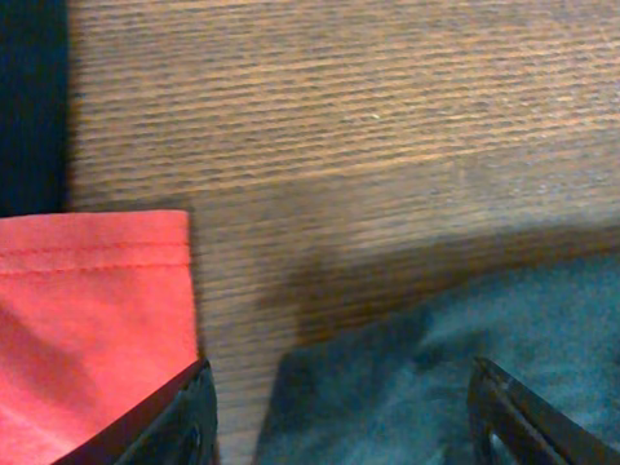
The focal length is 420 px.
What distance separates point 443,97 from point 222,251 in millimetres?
80

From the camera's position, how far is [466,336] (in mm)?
114

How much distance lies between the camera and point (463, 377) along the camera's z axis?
11.5cm

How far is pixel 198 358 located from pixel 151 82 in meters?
0.079

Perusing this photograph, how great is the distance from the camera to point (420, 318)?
4.54 inches

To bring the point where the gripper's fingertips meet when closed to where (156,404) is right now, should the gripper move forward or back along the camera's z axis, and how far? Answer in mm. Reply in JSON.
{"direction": "back", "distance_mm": 21}

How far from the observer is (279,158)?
123mm

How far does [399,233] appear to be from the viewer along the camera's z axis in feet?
0.405

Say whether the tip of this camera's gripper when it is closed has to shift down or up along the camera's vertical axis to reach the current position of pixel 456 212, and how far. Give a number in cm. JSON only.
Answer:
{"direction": "up", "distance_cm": 4.0}

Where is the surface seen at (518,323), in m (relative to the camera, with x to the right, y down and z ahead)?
(0.059, 0.026, 0.114)

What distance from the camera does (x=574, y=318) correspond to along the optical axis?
0.114m

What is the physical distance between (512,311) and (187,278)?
0.300ft

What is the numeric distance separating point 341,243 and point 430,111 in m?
0.048

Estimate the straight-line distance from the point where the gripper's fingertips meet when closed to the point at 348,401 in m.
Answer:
0.023

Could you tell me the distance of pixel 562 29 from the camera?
12.4cm

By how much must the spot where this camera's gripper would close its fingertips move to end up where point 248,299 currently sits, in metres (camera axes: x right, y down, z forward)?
(-0.024, -0.015, 0.028)

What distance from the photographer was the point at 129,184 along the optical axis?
122 millimetres

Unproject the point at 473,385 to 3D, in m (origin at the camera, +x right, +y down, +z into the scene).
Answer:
(0.036, 0.034, 0.089)

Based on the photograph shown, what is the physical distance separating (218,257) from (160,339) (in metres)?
0.027

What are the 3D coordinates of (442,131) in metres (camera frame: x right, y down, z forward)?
(0.040, -0.031, 0.123)

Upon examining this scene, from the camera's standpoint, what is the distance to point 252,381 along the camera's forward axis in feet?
0.403
